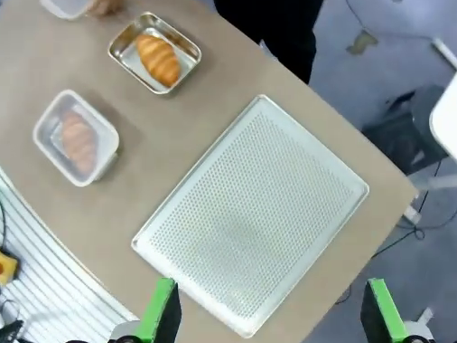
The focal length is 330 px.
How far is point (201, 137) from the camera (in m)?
0.643
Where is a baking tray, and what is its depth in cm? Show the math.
Location: (252, 215)
Endpoints: (187, 293), (317, 140)
Size in pixels = √((317 − 187)² + (293 − 140)²) = 201 px
True size ≈ 40.8 cm
Distance from the camera = focal length × true size ÷ size in pixels = 330 × 40.8 ÷ 201 = 67.0 cm
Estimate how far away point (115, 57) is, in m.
0.578
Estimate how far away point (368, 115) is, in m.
1.652
